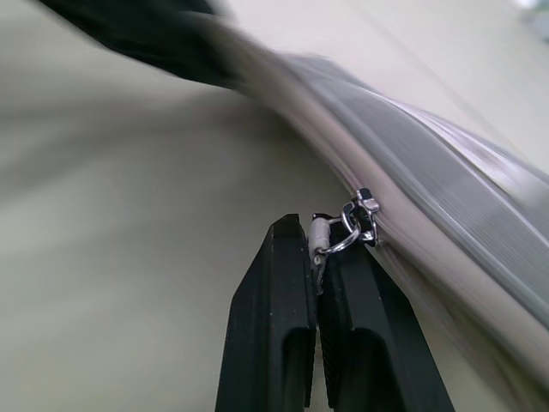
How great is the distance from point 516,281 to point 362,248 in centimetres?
2.9

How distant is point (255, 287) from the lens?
67mm

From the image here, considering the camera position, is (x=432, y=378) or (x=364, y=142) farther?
(x=364, y=142)

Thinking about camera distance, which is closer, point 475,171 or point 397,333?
point 397,333

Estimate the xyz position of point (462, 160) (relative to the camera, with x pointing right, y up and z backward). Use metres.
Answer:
(0.050, 0.011, -0.087)

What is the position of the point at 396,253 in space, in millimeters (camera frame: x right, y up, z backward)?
(29, -11, -76)

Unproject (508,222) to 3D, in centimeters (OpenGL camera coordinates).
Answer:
(5.1, -0.4, -7.2)

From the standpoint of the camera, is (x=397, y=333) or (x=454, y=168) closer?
(x=397, y=333)

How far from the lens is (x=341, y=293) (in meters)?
0.06

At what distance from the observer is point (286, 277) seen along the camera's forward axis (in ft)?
0.21

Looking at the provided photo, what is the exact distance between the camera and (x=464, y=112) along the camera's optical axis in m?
0.25

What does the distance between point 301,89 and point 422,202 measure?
0.132ft

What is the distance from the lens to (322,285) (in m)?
0.07

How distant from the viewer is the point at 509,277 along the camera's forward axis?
63 mm

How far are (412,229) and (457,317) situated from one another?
0.066ft

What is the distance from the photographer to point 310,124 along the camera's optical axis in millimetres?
87

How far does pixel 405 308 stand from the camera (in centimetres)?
6.2

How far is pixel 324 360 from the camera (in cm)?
7.2

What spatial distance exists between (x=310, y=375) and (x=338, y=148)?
0.169 feet

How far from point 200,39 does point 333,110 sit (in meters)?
0.05
